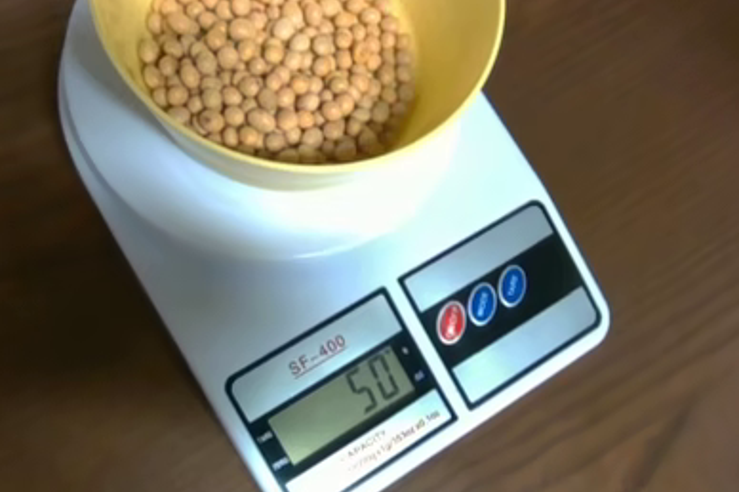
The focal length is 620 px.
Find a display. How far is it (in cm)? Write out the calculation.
Position in the image: (372, 386)
Opposite edges: (281, 442), (402, 366)
Size in the image = sqrt((402 - 281)**2 + (442 - 366)**2) = 143 px
Physical size ~ 5.1 cm
Distance from the camera = focal length * physical size / size in the image = 620 * 5.1 / 143 = 22.1 cm
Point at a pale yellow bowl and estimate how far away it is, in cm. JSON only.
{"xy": [456, 33], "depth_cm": 19.6}
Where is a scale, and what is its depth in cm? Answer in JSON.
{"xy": [362, 348], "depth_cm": 22.1}
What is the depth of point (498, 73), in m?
0.273
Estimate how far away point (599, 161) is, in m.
0.273
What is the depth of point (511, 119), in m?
0.270
